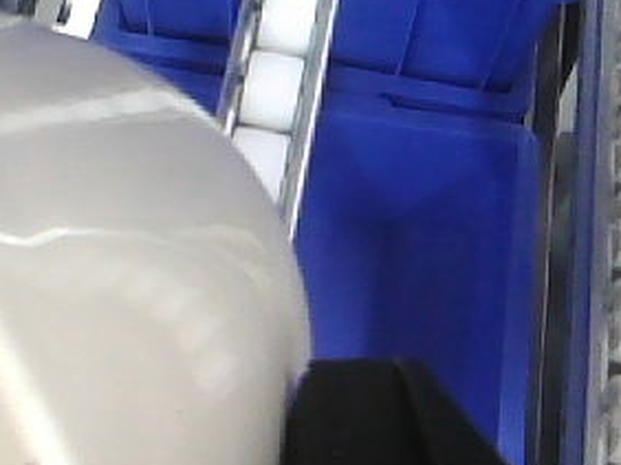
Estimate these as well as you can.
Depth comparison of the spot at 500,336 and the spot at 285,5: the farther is the spot at 500,336.
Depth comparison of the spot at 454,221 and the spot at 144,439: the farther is the spot at 454,221.
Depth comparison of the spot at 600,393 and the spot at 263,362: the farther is the spot at 600,393.
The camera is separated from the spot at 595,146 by 42 cm.
